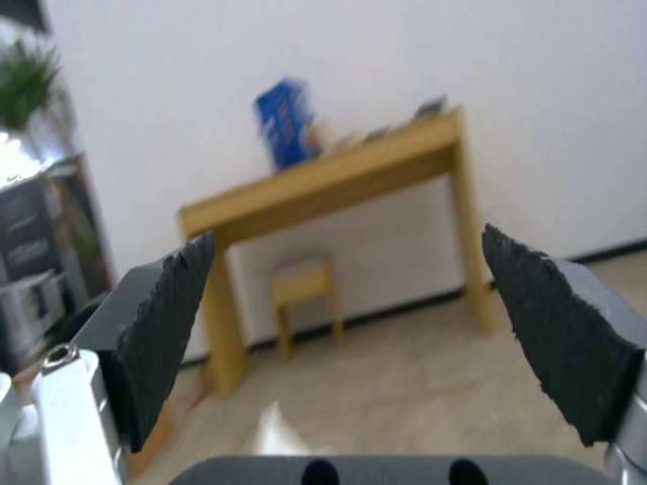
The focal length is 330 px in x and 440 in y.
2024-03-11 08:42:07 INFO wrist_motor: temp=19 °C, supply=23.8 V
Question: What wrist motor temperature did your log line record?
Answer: 19 °C

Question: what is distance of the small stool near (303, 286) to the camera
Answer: about 6.0 feet

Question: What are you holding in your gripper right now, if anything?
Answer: Nothing, the gripper is empty

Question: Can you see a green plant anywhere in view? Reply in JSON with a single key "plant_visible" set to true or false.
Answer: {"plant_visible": true}

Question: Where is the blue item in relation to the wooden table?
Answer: The blue item is on top of the wooden table.

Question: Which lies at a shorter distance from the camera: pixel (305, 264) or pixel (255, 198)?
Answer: pixel (255, 198)

